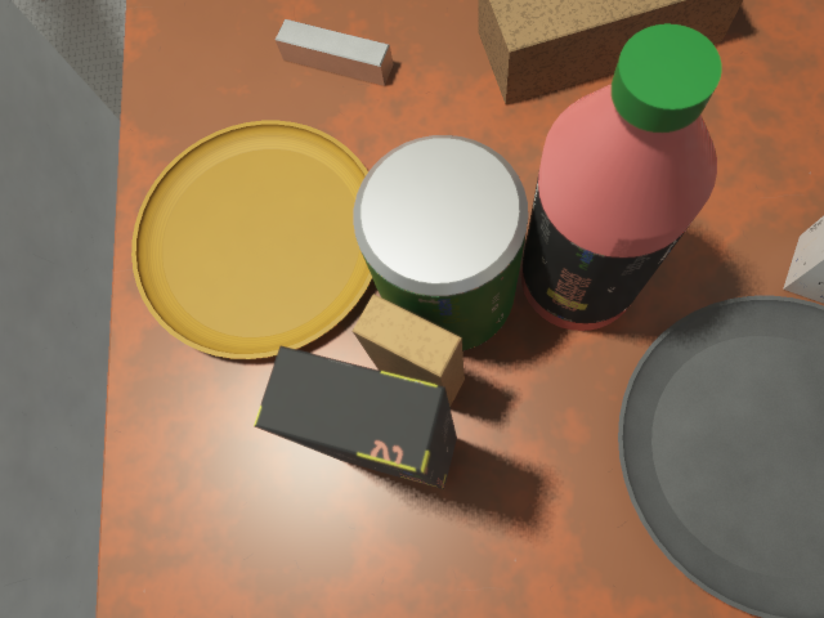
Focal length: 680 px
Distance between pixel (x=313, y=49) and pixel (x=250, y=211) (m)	0.11 metres
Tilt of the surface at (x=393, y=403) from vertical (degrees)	90 deg
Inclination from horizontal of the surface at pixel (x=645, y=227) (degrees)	63 deg
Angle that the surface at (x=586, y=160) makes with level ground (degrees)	63 deg
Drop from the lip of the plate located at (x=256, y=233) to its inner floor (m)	0.01 metres
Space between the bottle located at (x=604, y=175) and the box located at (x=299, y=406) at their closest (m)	0.08 metres
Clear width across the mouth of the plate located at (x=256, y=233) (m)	0.14 metres
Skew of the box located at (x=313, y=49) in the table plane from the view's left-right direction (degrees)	20 deg
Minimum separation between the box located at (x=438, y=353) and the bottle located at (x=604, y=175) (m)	0.06 metres
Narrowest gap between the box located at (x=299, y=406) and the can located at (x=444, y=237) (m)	0.04 metres
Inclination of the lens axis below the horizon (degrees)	72 deg
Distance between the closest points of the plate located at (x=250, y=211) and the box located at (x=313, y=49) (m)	0.05 metres
